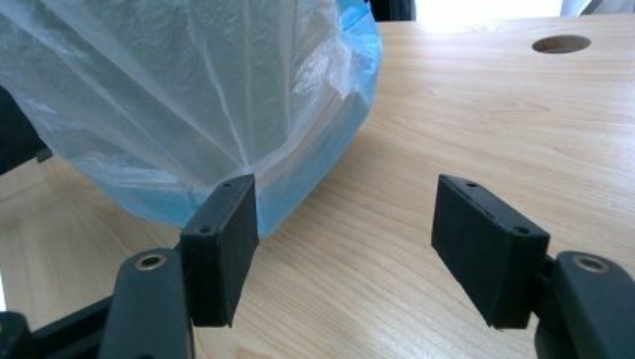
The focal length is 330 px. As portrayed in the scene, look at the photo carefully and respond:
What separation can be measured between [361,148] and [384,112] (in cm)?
6.0

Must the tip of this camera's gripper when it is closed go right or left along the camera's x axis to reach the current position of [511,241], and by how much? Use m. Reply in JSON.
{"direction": "right", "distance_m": 0.032}

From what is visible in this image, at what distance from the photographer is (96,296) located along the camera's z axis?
0.236 m

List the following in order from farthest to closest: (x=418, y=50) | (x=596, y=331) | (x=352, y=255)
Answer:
(x=418, y=50), (x=352, y=255), (x=596, y=331)

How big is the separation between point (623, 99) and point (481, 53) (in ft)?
0.509

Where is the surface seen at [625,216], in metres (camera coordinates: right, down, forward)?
(0.168, 0.020, 0.176)

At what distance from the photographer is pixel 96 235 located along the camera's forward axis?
29.5 cm

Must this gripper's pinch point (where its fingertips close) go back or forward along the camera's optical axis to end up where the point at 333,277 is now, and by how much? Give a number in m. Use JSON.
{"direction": "forward", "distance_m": 0.085}

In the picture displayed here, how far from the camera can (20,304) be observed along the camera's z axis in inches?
9.93

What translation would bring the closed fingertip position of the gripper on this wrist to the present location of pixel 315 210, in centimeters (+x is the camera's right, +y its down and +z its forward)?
(-1.0, 1.7, 13.3)

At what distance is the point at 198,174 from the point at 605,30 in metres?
0.427

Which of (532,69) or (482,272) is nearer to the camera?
(482,272)

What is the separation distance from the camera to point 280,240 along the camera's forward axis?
0.232 metres

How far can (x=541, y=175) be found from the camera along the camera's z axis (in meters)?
0.212

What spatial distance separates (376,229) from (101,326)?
0.173m

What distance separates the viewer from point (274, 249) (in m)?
0.227

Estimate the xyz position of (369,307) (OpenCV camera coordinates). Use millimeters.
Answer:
(28, 70, 176)

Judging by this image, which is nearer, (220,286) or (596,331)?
(596,331)

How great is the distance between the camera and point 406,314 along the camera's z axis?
0.552 feet

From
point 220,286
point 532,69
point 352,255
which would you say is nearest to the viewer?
point 220,286

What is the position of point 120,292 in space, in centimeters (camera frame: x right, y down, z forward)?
(-3.5, 2.0, 5.8)

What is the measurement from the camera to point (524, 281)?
7.0 cm

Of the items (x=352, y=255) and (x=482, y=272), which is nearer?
(x=482, y=272)

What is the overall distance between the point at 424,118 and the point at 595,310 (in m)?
0.263

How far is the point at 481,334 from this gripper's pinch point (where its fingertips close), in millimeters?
104

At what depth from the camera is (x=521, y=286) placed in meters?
0.071

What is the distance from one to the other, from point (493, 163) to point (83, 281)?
0.323 metres
